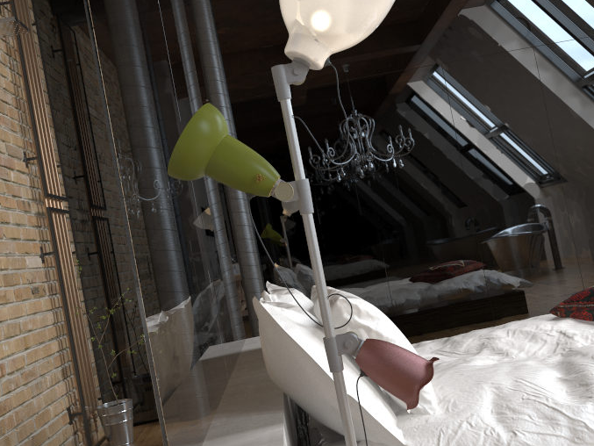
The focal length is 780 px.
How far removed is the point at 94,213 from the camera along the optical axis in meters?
5.25

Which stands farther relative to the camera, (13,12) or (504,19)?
(504,19)

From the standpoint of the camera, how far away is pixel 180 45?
3.63 m

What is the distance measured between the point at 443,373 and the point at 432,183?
291 centimetres

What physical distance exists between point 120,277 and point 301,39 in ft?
12.6

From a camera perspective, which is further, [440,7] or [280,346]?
[440,7]

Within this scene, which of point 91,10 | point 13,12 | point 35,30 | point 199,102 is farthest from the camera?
point 35,30

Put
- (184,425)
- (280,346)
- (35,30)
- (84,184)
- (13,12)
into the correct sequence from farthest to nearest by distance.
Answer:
(84,184) > (35,30) > (13,12) > (280,346) > (184,425)

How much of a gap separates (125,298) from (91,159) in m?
0.96

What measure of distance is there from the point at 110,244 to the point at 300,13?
12.7 feet

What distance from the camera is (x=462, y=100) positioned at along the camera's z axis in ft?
17.5

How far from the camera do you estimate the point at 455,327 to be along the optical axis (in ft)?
17.3

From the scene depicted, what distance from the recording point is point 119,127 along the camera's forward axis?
1646 mm

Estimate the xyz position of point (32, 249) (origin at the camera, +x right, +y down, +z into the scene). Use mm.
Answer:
(-1453, 145, 4343)

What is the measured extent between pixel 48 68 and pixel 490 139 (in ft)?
9.96

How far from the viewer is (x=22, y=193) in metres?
4.35

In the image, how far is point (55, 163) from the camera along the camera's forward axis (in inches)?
190

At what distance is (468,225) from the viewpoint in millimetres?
5293

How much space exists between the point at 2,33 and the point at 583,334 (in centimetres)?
270

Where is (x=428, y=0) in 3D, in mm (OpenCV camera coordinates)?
(916, -1549, 5346)

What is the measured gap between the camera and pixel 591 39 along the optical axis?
5.36m

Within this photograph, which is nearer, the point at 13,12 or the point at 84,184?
the point at 13,12

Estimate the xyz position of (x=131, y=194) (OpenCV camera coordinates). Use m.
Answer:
(-0.34, -0.06, 1.63)
